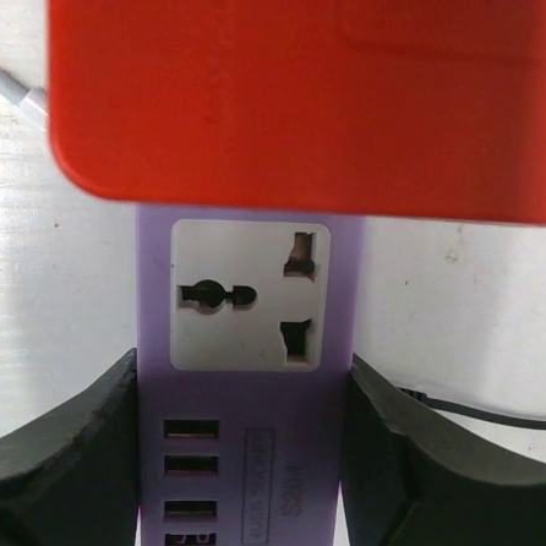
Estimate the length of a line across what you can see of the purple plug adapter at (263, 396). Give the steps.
True size ~ 4.6 cm
Edges: (138, 396), (344, 396)
Apparent size = 344 - 138 = 206 px
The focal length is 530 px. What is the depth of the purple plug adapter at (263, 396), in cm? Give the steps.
Distance = focal length * true size / apparent size = 530 * 4.6 / 206 = 11.8 cm
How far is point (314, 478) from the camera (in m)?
0.125
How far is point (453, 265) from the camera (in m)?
0.161
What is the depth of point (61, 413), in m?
0.097
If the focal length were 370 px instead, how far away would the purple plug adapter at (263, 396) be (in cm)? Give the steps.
Distance = focal length * true size / apparent size = 370 * 4.6 / 206 = 8.3 cm
